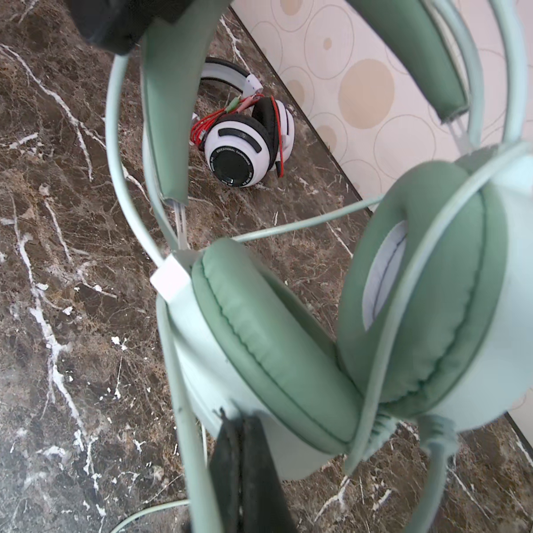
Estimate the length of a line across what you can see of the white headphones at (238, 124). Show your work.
True size ≈ 13.6 cm
Opposite edges: (203, 118), (294, 134)
Apparent size = √((294 − 203)² + (134 − 118)²) = 92 px
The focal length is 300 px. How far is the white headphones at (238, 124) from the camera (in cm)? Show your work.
Distance from the camera = focal length × true size ÷ apparent size = 300 × 13.6 ÷ 92 = 44.3 cm
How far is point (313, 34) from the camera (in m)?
0.55
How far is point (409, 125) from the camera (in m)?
0.50
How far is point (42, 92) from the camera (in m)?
0.42
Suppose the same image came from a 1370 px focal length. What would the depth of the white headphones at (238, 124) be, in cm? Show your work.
Distance from the camera = focal length × true size ÷ apparent size = 1370 × 13.6 ÷ 92 = 202.5 cm
